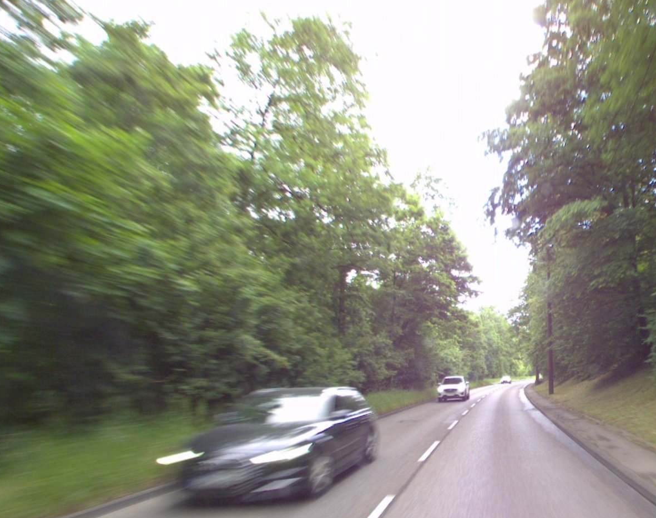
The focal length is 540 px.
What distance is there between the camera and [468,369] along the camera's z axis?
2808 inches

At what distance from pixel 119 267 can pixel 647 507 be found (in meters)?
9.26

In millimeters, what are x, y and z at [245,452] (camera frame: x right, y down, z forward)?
(-1092, 2574, 7545)

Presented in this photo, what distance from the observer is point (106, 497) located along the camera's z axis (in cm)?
738

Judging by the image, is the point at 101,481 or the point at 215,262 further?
the point at 215,262

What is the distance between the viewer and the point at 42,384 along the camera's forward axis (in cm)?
1052

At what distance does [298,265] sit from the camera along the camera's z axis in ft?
69.2

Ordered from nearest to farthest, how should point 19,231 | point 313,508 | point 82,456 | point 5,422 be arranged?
point 313,508 → point 82,456 → point 19,231 → point 5,422

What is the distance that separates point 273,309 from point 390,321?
18.5 meters

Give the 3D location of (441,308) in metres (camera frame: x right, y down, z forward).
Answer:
(8.76, 3.52, 41.57)

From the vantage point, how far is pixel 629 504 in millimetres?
5174

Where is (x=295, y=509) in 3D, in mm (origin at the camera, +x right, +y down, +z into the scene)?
(-408, 2935, 6377)

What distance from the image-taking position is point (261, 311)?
16365 mm

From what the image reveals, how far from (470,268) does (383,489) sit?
33.2m

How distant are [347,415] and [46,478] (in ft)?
13.0

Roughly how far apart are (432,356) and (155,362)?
35314 millimetres

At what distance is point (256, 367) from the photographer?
1612 cm

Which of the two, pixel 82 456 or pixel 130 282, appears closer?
pixel 82 456

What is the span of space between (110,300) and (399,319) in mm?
32802

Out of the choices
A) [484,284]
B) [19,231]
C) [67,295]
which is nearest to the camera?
[67,295]

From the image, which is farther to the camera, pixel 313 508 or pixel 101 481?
pixel 101 481

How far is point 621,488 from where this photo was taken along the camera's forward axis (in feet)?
19.6

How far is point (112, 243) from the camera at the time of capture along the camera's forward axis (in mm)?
10194
